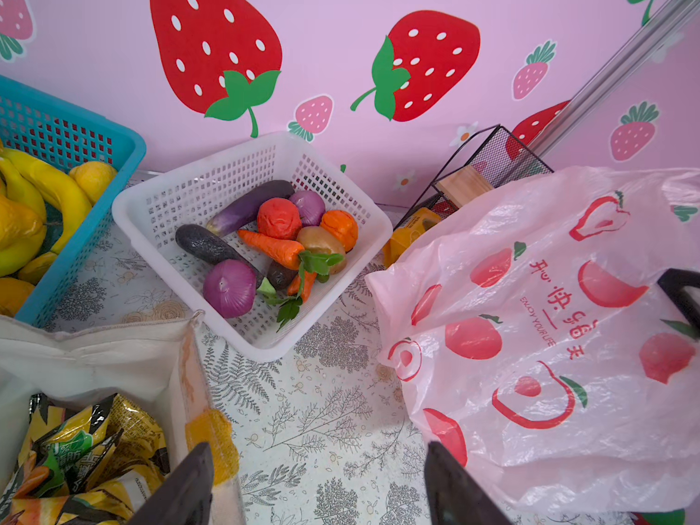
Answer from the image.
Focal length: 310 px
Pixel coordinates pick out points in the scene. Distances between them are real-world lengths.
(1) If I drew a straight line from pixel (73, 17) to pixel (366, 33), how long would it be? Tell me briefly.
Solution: About 36.6 cm, straight-line.
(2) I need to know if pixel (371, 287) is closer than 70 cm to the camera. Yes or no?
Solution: Yes
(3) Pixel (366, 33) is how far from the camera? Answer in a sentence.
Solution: Its depth is about 46.8 cm.
